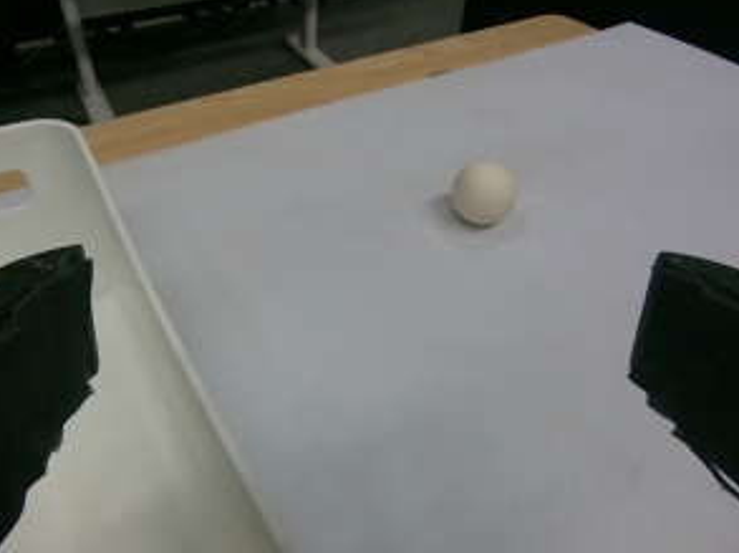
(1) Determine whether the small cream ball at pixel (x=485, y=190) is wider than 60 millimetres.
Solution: no
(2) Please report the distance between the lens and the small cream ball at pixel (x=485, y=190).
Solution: 32.9 centimetres or so.
